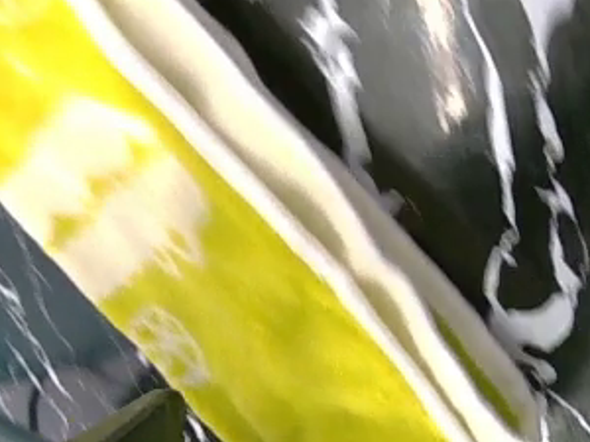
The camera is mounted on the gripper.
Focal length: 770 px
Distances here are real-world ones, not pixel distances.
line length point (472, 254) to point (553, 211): 0.02 meters
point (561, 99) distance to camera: 0.12 meters
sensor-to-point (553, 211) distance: 0.13 meters
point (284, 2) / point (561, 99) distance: 0.06 meters
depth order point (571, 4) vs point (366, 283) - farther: point (366, 283)
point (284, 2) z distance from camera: 0.15 meters
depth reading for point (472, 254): 0.15 meters
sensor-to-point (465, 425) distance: 0.16 meters
